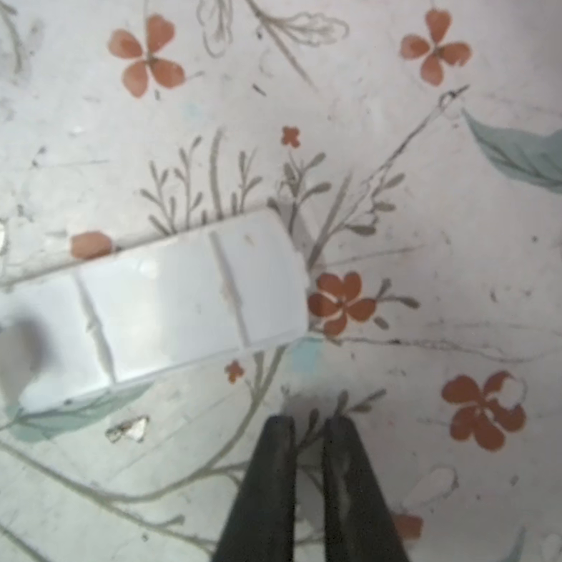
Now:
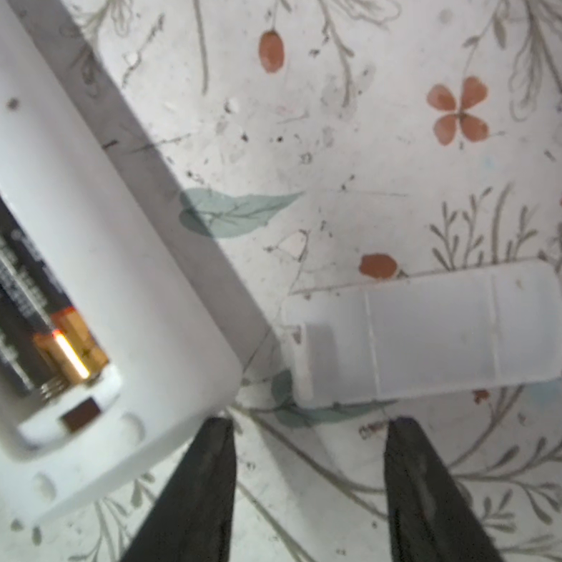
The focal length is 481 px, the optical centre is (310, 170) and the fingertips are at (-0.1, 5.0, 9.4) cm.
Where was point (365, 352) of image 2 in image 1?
[87, 343]
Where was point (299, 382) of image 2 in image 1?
[21, 388]
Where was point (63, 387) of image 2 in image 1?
out of view
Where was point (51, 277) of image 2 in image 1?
out of view
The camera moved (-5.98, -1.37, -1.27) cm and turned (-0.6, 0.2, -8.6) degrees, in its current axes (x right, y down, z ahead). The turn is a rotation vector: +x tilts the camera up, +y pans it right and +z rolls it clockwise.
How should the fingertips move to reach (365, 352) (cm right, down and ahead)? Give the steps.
Match in image 1: (87, 343)
Lens distortion: small
Without the rotation = (87, 343) rotated by (0.6, -0.2, 8.6) degrees = (63, 302)
Shift in x = 63 − 365 = -302 px
Pixels from centre = 63 − 310 = -247 px
Depth = (focal length × move right − pixels from centre × move ahead) ÷ shift = (481 × (-5.98) − (-247) × (-1.27)) ÷ (-302) = (-2876.38 − 313.69) ÷ (-302) = -3190.07 ÷ (-302) = 10.6 cm
Right of the camera ≈ 1.2 cm
Down from the camera ≈ 3.8 cm
Offset = (right, down, depth) − fingertips = (1.2, 3.8, 10.6) − (-0.1, 5.0, 9.4) = (1.3, -1.2, 1.2) cm
If I closed now, would that point be between the fingertips? no
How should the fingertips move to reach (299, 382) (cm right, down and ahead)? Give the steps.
Match in image 1: (21, 388)
Lens distortion: small
Without the rotation = (21, 388) rotated by (0.6, -0.2, 8.6) degrees = (-9, 337)
Shift in x = -9 − 299 = -308 px
Pixels from centre = -9 − 310 = -319 px
Depth = (focal length × move right − pixels from centre × move ahead) ÷ shift = (481 × (-5.98) − (-319) × (-1.27)) ÷ (-308) = (-2876.38 − 405.13) ÷ (-308) = -3281.51 ÷ (-308) = 10.7 cm
Right of the camera ≈ -0.2 cm
Down from the camera ≈ 4.4 cm
Offset = (right, down, depth) − fingertips = (-0.2, 4.4, 10.7) − (-0.1, 5.0, 9.4) = (-0.1, -0.6, 1.3) cm
If I closed now, would that point be between the fingertips? maybe
